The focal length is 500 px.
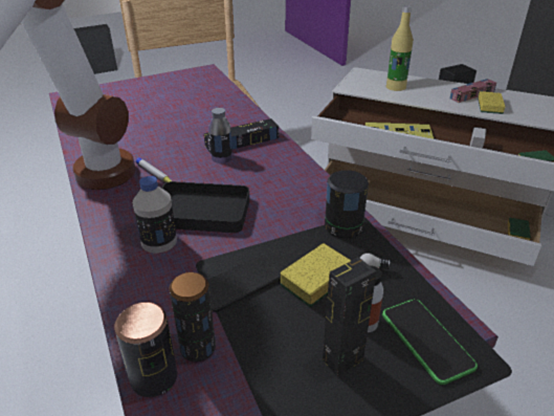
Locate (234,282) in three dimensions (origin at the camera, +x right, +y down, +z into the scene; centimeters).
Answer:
(-7.3, 12.5, 84.5)

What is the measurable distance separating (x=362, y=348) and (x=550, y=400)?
1.004 metres

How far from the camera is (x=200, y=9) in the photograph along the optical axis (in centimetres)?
188.3

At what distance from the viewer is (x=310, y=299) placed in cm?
80.0

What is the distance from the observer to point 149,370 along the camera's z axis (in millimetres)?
644

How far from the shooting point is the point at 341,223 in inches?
36.45

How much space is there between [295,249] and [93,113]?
0.486 metres

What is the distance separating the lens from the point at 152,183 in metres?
0.855

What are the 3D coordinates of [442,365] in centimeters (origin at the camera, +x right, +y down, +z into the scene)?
(23.1, 22.0, 71.5)

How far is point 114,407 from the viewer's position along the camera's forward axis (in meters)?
1.391

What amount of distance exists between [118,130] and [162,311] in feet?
1.778

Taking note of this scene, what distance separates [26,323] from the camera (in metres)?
1.628

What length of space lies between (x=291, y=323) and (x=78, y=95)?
0.601 m

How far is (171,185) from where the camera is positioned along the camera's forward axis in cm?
106.5

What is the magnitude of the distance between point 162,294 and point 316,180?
17.45 inches

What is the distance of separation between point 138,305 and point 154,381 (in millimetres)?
104

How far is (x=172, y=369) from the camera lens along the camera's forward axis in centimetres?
67.8

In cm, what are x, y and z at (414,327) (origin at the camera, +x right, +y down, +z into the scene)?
(20.7, 18.1, 76.9)
